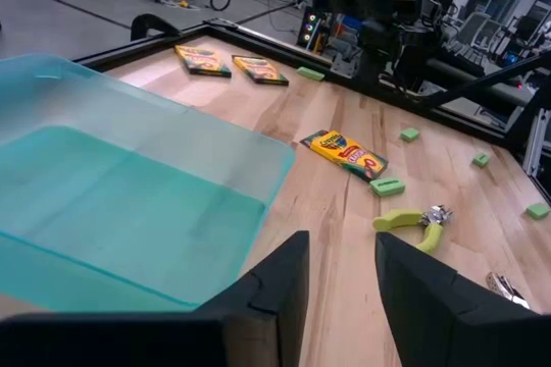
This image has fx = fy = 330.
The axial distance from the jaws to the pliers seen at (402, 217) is 18.5 cm.
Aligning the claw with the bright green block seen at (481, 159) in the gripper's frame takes 22.9 cm right and 6.9 cm down.
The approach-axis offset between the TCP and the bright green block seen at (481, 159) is 36.0 cm.
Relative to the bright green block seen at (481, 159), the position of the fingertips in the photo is lower.
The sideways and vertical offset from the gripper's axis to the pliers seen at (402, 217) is 7.3 cm right and 7.8 cm down.
